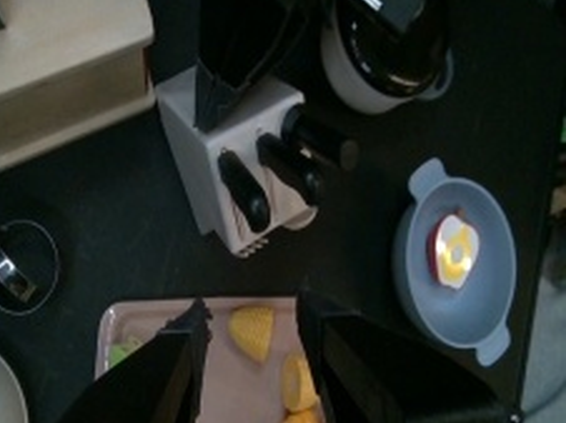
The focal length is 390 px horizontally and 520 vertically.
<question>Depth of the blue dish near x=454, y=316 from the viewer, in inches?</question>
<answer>The camera is 16.9 in from the blue dish near x=454, y=316.</answer>
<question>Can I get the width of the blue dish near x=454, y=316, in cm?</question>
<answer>I'd say 13.5 cm.</answer>
